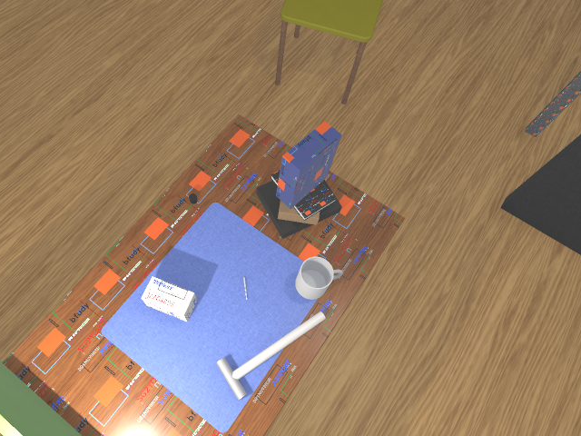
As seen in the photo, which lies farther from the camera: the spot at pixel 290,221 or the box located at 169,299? The spot at pixel 290,221
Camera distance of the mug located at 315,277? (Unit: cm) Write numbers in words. One hundred thirty-one centimetres
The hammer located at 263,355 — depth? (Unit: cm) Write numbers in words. One hundred eighteen centimetres
